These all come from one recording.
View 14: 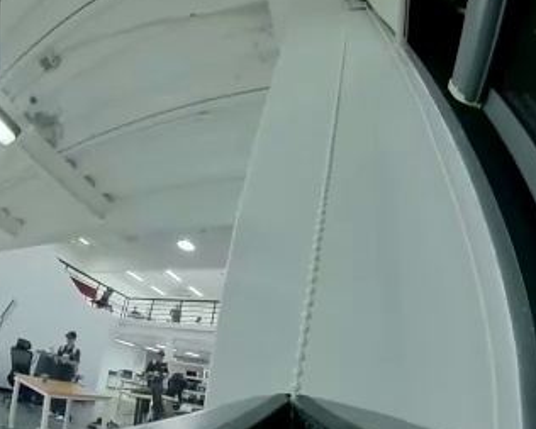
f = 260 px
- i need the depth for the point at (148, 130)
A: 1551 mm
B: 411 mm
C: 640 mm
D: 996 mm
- A: 1551 mm
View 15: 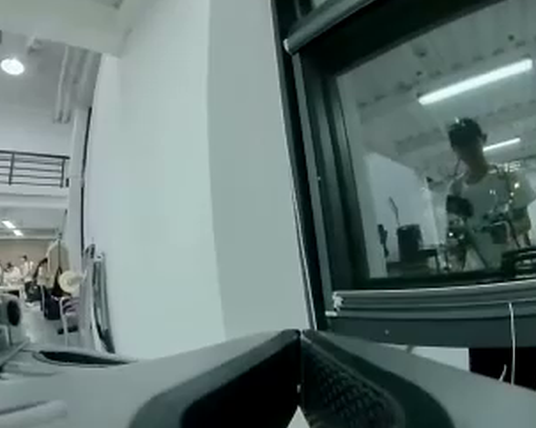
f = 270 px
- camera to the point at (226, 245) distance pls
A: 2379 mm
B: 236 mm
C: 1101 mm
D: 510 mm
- D: 510 mm
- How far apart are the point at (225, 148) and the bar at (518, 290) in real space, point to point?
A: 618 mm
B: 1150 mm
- A: 618 mm
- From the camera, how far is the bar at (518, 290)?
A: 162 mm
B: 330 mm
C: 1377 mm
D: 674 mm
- B: 330 mm
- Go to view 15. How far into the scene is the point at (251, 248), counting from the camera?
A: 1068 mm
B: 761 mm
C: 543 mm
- C: 543 mm
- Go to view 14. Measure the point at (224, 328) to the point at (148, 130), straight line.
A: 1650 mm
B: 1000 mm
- A: 1650 mm
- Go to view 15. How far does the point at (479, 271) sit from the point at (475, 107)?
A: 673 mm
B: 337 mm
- B: 337 mm
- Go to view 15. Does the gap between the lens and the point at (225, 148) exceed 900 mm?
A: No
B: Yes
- A: No
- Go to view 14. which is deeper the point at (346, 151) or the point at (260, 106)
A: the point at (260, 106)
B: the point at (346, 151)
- A: the point at (260, 106)
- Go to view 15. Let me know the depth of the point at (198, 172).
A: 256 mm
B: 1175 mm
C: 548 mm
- C: 548 mm
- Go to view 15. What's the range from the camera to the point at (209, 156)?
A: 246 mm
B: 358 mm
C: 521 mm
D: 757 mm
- C: 521 mm
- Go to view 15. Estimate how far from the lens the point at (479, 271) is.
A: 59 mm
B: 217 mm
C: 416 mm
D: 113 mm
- C: 416 mm
